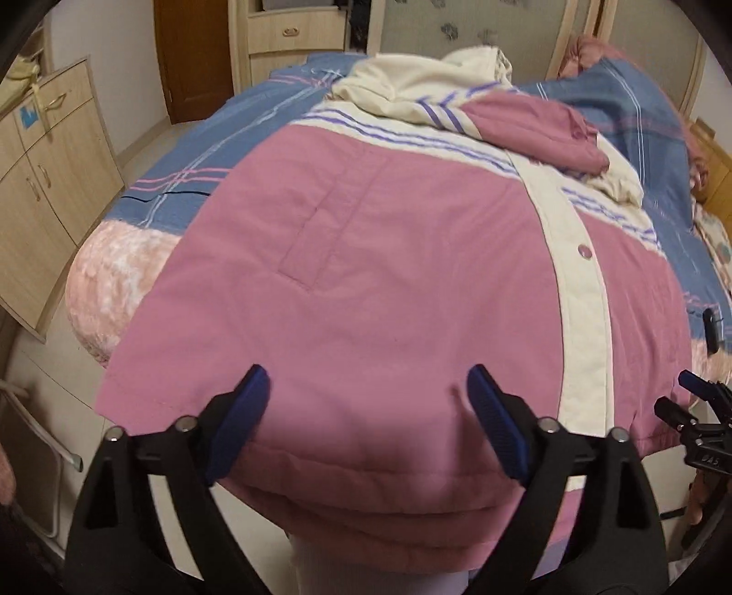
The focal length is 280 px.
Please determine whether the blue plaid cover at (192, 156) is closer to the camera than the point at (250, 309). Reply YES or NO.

NO

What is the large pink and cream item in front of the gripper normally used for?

Wearing to keep warm.

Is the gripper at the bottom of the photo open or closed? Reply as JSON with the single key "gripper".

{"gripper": "open"}

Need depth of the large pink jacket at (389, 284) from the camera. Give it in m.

0.146

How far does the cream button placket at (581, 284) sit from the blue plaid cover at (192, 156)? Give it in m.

0.386

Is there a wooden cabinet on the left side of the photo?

Yes, there is a light wooden cabinet on the left.

